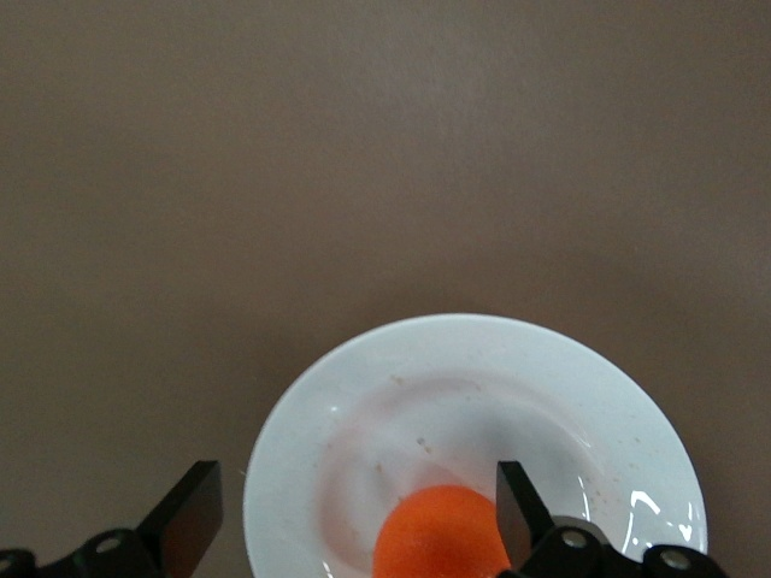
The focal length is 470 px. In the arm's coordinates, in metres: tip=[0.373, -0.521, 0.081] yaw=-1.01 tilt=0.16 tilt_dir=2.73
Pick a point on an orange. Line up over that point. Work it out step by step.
Orange: at (440, 535)
Going straight down, the gripper lands at: (388, 390)
Error right in the picture ≈ 0.027 m
Error up in the picture ≈ -0.055 m
Picture right, in the arm's axes = (cos(yaw), sin(yaw)) = (cos(-1.01), sin(-1.01)) = (0.532, -0.847)
Picture up, in the arm's axes = (-sin(yaw), cos(yaw)) = (0.847, 0.532)
Move = error right * picture right + error up * picture up = 0.027 * (0.532, -0.847) + (-0.055) * (0.847, 0.532) = (-0.032, -0.052) m
Goal = tip + move = (0.373, -0.521) + (-0.032, -0.052) = (0.341, -0.573) m
Length of the move = sqrt((-0.032)^2 + (-0.052)^2) = 0.061 m
Lined up already (within 0.02 m)? 0.061 >= 0.02, so no
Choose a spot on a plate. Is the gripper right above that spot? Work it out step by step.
Plate: at (418, 403)
Going straight down, the gripper lands at: (388, 390)
Error right in the picture ≈ 0.014 m
Error up in the picture ≈ -0.009 m
Picture right, in the arm's axes = (cos(yaw), sin(yaw)) = (cos(-1.01), sin(-1.01)) = (0.532, -0.847)
Picture up, in the arm's axes = (-sin(yaw), cos(yaw)) = (0.847, 0.532)
Move = error right * picture right + error up * picture up = 0.014 * (0.532, -0.847) + (-0.009) * (0.847, 0.532) = (0.000, -0.017) m
Goal = tip + move = (0.373, -0.521) + (0.000, -0.017) = (0.373, -0.538) m
Length of the move = sqrt(0.000^2 + (-0.017)^2) = 0.017 m
Lined up (within 0.02 m)? 0.017 < 0.02, so yes
